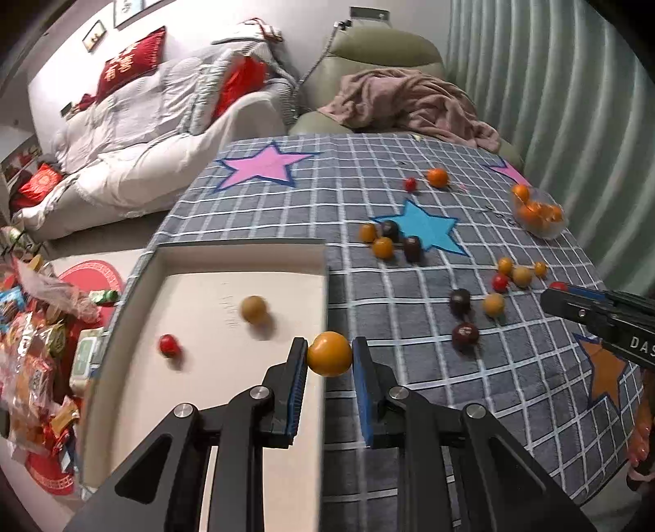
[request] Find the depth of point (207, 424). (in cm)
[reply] 6.4
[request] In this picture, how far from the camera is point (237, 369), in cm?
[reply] 19.4
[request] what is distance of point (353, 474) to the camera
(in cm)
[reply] 14.3
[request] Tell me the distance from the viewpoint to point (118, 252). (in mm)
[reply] 1113
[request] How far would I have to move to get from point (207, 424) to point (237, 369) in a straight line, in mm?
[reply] 138
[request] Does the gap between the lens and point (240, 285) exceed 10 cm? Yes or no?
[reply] yes
